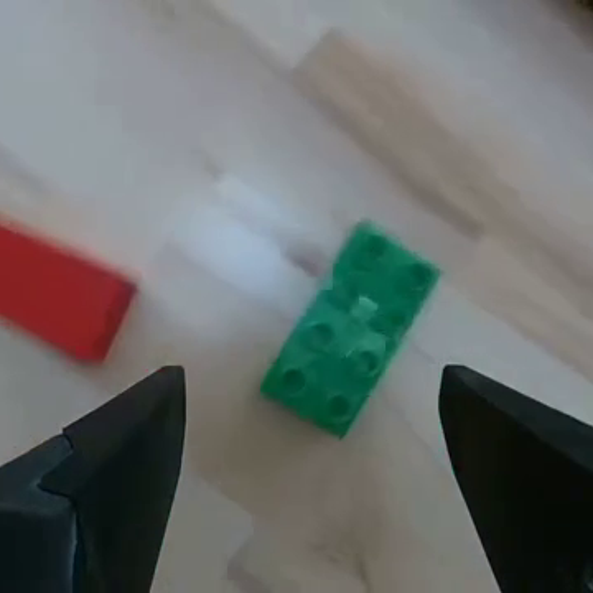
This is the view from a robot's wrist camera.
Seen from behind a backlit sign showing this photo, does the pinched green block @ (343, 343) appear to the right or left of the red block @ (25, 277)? left
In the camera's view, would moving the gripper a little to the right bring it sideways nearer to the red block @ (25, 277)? no
